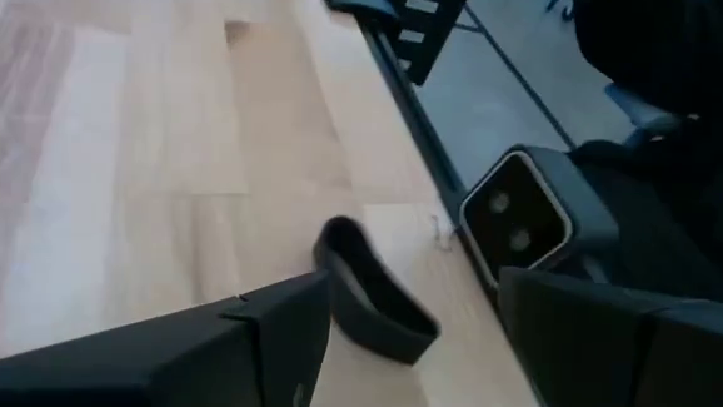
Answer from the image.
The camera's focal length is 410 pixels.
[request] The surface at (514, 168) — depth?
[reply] I'd estimate 6.9 inches.
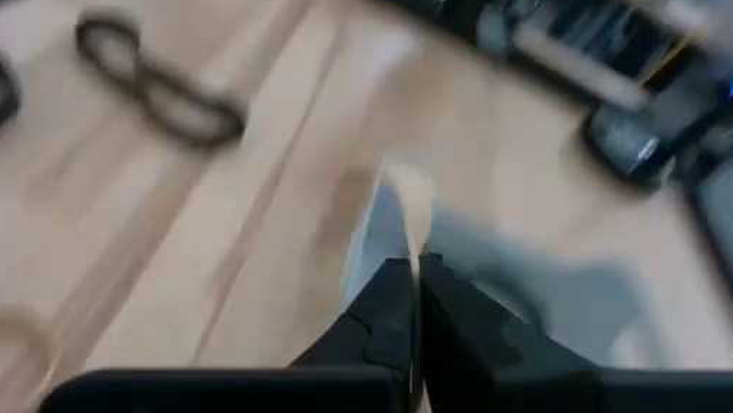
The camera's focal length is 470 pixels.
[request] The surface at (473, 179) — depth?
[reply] I'd estimate 17.2 inches.
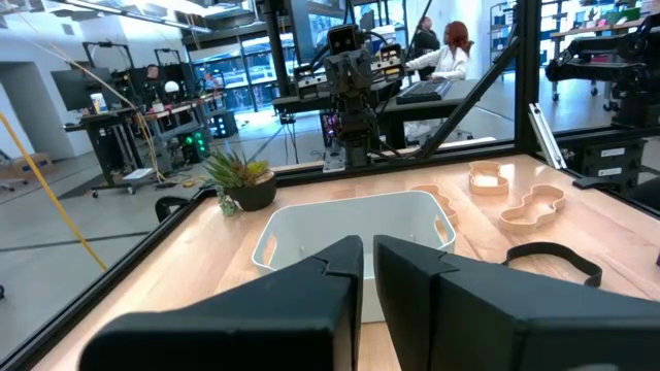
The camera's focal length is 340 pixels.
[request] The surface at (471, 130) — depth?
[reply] I'd estimate 144.1 inches.
